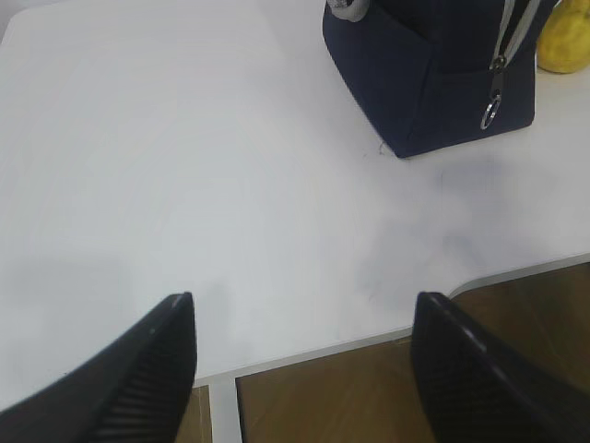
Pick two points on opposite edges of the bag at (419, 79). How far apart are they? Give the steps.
Real span ~ 18.6 cm
Opposite edges: (343, 79), (535, 79)
Apparent span = 535 - 343 = 192 px
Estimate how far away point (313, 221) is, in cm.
40.4
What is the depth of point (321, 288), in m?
0.365
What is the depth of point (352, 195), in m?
0.417
